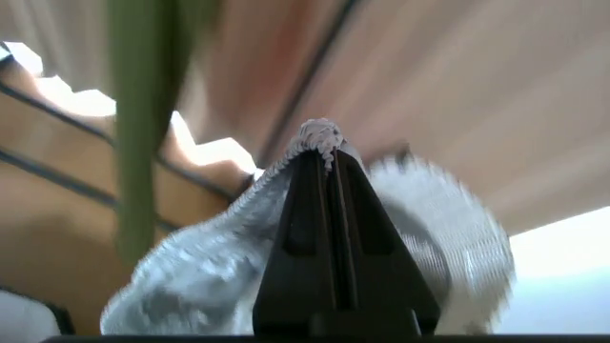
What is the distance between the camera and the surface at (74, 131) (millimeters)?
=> 760
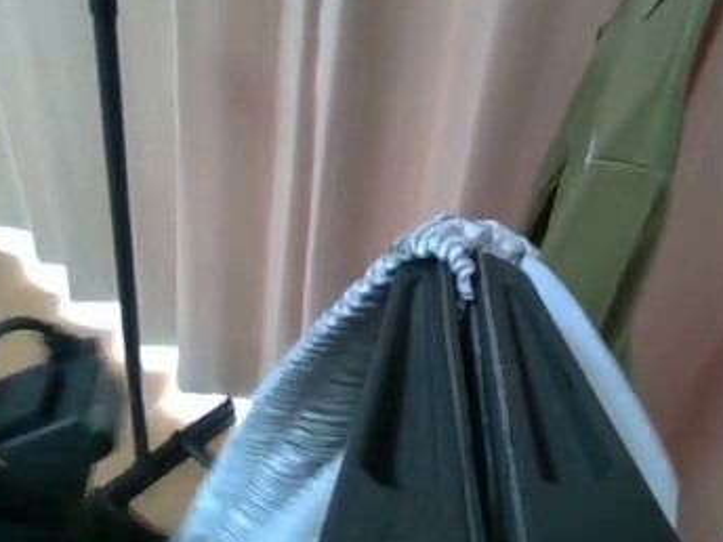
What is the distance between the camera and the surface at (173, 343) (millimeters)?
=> 1180
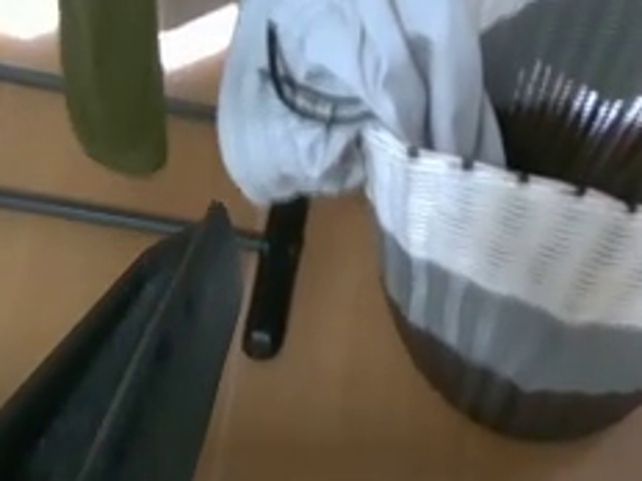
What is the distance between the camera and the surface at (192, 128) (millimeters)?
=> 1006
